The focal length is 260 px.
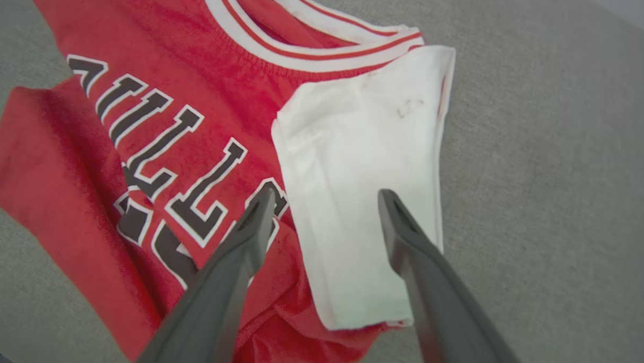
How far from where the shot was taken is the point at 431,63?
0.133 m

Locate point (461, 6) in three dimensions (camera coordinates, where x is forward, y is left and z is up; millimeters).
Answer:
(205, -113, 142)

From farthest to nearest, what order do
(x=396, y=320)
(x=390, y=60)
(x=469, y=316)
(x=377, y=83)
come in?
(x=390, y=60) > (x=377, y=83) > (x=396, y=320) > (x=469, y=316)

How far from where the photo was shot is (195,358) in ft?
0.180

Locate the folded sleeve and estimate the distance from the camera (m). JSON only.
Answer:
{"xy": [365, 179], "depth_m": 0.139}

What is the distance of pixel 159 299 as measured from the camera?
0.139m

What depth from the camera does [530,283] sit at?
0.165 meters

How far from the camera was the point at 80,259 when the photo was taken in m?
0.136

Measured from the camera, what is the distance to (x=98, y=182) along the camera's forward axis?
0.488 ft

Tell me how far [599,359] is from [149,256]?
0.292 m

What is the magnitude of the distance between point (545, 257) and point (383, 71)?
0.535 ft

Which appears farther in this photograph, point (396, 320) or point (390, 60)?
point (390, 60)

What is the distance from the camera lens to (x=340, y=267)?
0.132 m

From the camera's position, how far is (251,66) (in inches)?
6.42

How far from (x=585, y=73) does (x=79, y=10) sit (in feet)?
1.204

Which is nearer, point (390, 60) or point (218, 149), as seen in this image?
point (218, 149)

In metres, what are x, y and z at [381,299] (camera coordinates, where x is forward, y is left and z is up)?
(0.124, -0.029, -0.057)

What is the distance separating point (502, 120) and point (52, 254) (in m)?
0.300
